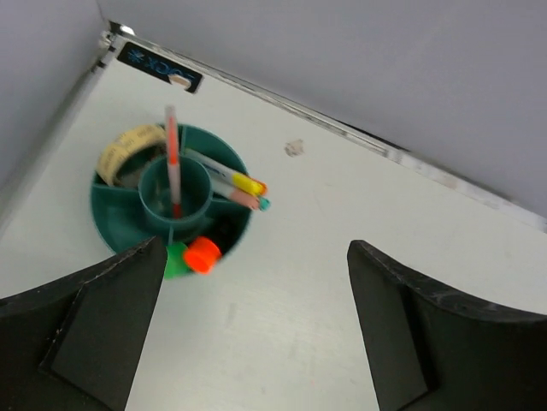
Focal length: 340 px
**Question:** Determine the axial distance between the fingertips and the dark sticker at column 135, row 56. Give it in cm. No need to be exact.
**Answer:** about 35 centimetres

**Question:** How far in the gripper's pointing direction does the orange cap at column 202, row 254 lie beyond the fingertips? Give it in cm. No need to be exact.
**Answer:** about 7 centimetres

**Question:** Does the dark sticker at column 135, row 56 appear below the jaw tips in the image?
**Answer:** no

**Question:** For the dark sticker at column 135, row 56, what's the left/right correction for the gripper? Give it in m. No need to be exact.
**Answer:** 0.17 metres to the left

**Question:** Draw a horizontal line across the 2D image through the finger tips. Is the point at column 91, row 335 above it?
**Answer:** no

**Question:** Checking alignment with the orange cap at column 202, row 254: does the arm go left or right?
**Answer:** left

